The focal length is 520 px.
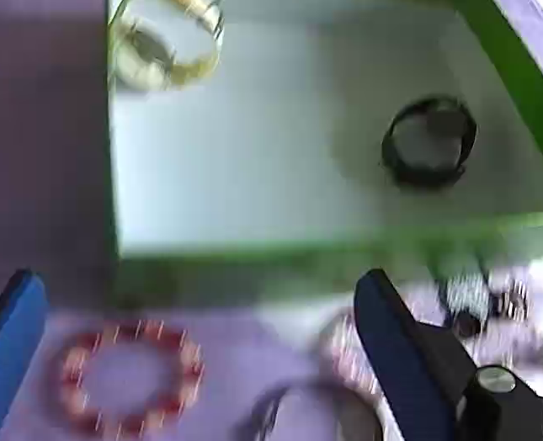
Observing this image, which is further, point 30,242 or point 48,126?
point 48,126

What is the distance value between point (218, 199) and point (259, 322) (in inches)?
2.67

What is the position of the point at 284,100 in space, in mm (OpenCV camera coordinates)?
(9, -74, 316)

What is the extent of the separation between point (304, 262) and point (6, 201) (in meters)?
0.148

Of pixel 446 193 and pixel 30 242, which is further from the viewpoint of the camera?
pixel 446 193

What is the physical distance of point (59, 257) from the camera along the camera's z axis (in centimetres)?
22.8

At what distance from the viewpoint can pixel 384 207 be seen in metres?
0.300

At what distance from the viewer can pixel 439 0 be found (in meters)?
0.356

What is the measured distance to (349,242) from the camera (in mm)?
193

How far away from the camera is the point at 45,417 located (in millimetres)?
195

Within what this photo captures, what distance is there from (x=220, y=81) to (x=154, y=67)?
5.0 cm

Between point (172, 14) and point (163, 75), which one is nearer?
point (163, 75)

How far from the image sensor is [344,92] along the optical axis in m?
0.336

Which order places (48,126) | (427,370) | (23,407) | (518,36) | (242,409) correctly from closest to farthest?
(427,370) < (23,407) < (242,409) < (48,126) < (518,36)

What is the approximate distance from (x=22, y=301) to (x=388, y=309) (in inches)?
2.94

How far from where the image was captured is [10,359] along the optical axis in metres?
0.090

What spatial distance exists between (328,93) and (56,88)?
0.564 ft

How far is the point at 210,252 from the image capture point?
0.175 meters

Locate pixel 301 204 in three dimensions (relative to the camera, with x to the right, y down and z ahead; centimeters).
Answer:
(1.7, -0.8, 28.3)

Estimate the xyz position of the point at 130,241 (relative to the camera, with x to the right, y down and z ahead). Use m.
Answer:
(-0.067, 0.011, 0.242)

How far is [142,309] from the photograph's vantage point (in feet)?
0.731

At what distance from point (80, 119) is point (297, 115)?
13.0 cm

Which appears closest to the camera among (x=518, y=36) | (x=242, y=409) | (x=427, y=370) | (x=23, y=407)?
(x=427, y=370)
